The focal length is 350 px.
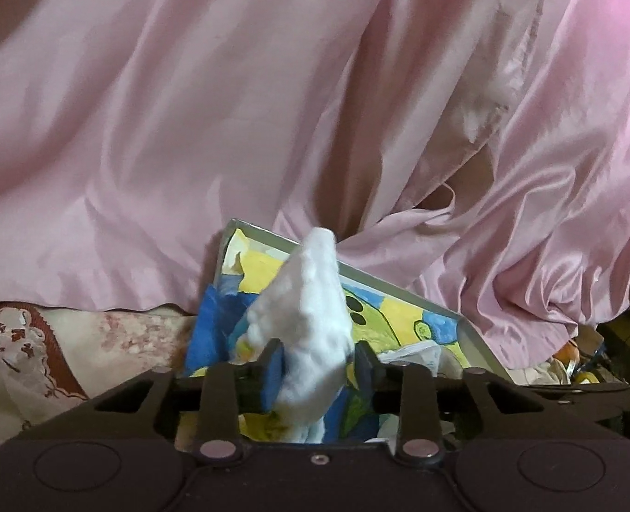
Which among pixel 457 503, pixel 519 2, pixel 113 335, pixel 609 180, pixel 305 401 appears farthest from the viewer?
pixel 609 180

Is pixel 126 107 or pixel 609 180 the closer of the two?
pixel 126 107

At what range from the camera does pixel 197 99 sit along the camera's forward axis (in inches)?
11.24

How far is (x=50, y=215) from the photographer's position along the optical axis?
21.4cm

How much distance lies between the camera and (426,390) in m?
0.082

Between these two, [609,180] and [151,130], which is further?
[609,180]

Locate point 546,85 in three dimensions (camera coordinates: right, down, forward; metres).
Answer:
(0.429, -0.322, 0.483)

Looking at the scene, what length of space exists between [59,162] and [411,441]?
30.8cm

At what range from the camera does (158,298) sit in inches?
8.83

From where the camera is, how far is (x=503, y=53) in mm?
331

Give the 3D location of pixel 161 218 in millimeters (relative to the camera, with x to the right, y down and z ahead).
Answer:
(-149, -37, 314)

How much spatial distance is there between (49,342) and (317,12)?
348mm

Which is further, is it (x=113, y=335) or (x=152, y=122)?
(x=152, y=122)

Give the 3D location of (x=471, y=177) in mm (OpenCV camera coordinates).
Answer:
(215, -110, 440)

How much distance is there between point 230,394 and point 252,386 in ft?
0.059

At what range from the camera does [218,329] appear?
205 mm

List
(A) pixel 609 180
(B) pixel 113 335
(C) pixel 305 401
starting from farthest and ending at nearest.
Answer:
(A) pixel 609 180 → (B) pixel 113 335 → (C) pixel 305 401

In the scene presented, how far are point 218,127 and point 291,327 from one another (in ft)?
0.798

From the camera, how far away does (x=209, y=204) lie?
14.03 inches

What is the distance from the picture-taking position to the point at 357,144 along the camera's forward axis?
0.424m

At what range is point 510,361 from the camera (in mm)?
488

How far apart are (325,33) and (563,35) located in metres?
0.534

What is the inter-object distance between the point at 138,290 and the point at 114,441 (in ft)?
0.602
